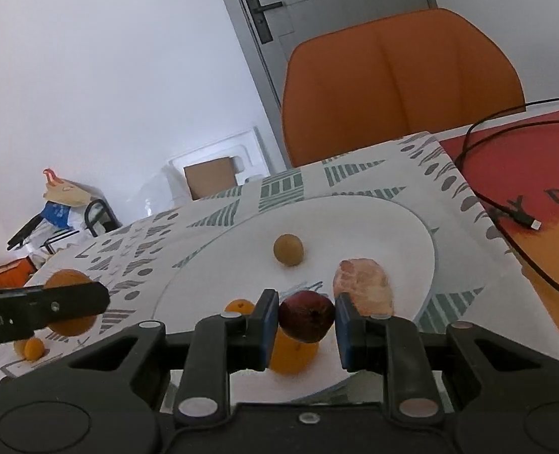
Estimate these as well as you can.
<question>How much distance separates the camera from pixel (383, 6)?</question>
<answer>139.3 centimetres</answer>
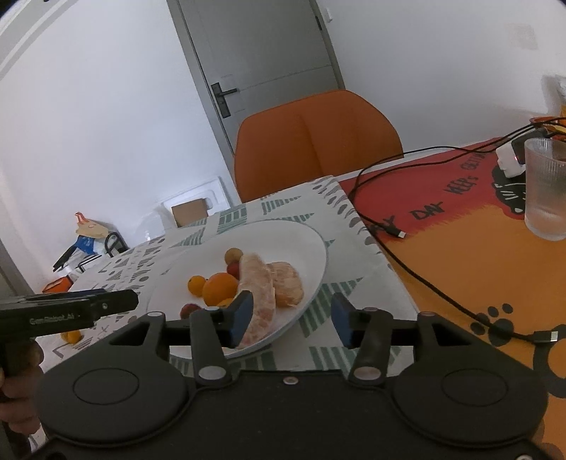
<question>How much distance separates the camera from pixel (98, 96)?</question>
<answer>128.2 centimetres</answer>
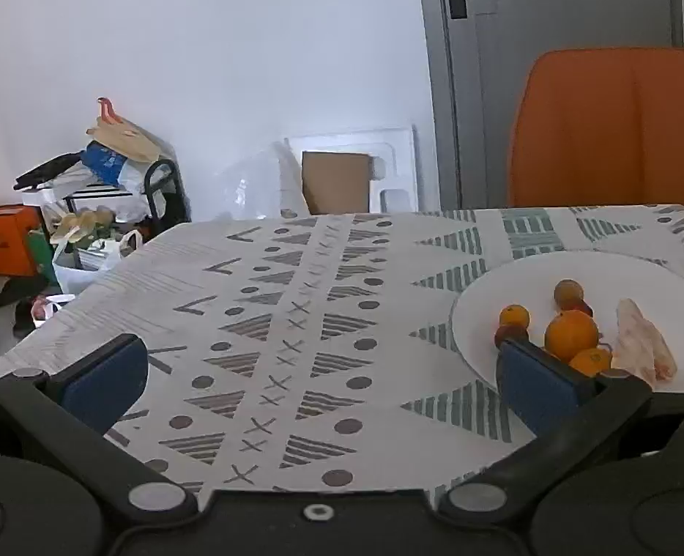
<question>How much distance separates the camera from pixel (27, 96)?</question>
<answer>209.0 centimetres</answer>
